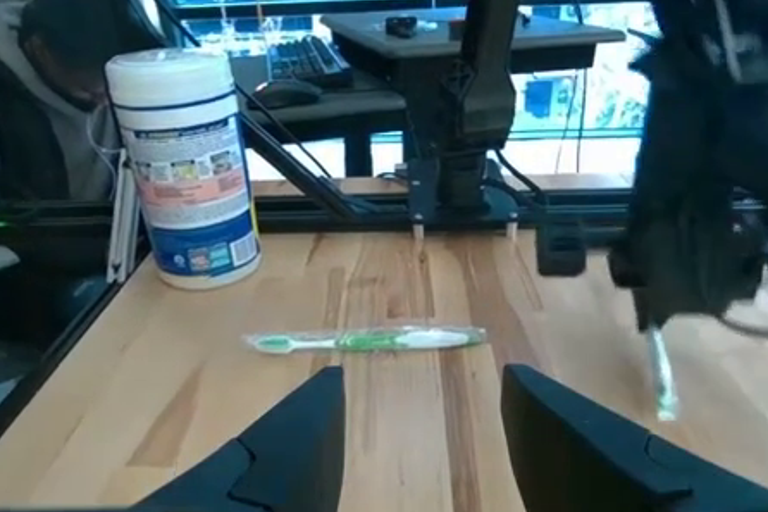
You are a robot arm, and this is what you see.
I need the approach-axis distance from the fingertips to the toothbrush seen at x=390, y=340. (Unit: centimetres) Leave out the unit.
32.7

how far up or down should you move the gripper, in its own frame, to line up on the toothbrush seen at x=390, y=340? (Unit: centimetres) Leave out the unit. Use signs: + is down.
14.9

